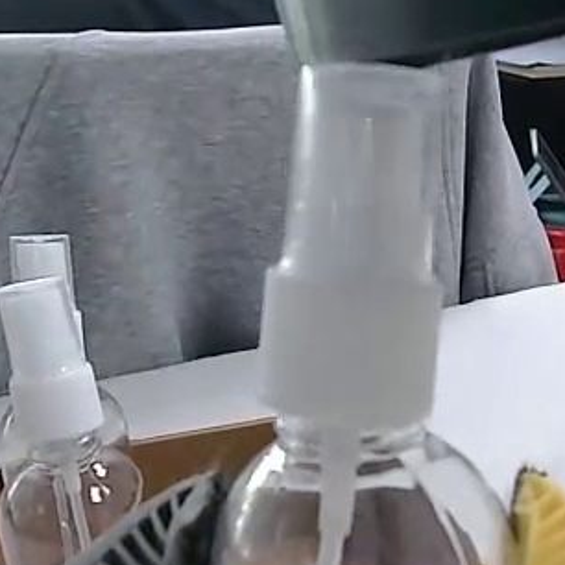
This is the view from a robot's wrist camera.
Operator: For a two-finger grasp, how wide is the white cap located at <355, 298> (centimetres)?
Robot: 1.7 centimetres.
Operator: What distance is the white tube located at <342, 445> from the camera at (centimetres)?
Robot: 10.1 centimetres.
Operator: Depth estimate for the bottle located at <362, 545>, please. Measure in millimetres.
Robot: 101 millimetres.
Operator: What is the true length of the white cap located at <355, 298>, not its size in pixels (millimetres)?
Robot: 42 millimetres.
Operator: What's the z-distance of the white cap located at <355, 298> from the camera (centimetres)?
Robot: 9.7 centimetres.
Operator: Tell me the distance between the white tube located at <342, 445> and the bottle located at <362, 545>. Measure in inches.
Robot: 0.5 inches.
